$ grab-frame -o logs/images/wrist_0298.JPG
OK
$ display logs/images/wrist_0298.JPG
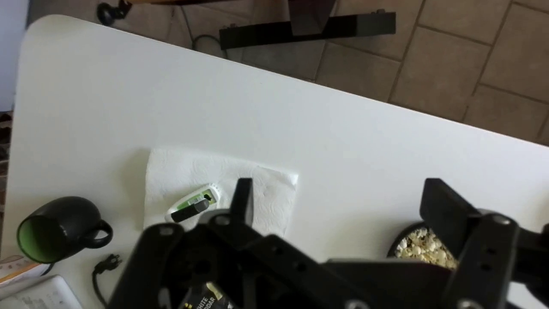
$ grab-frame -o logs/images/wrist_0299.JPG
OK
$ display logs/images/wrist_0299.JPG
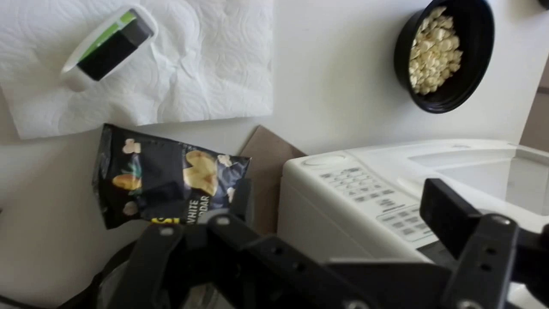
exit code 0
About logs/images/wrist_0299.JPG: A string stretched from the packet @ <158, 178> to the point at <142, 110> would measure 8 cm.
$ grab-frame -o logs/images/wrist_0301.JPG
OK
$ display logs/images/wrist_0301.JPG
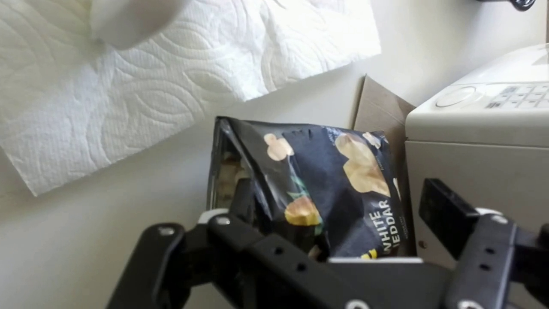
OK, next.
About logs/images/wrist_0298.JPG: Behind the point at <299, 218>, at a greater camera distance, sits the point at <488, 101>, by 62 cm.
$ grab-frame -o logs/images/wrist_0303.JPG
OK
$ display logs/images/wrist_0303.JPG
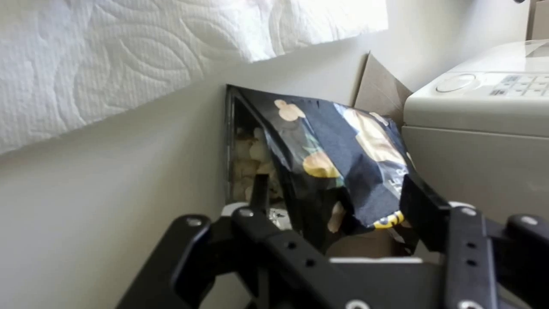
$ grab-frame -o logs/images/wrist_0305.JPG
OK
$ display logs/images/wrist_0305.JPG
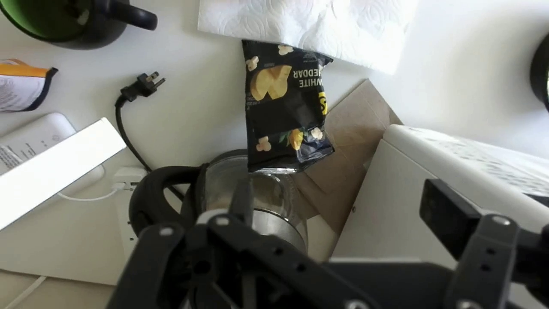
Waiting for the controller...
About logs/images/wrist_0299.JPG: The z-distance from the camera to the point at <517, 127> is 70 cm.
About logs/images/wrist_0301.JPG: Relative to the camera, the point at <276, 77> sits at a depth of 20 cm.
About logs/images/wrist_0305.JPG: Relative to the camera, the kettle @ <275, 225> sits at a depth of 32 cm.
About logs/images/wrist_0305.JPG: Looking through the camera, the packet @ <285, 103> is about 38 cm away.
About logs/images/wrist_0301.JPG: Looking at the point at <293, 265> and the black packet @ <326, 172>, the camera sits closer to the point at <293, 265>.
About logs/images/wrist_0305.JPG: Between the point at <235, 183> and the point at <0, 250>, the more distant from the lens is the point at <0, 250>.
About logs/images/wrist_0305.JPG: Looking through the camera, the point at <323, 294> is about 7 cm away.
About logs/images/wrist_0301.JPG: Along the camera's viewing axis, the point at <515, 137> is 25 cm out.
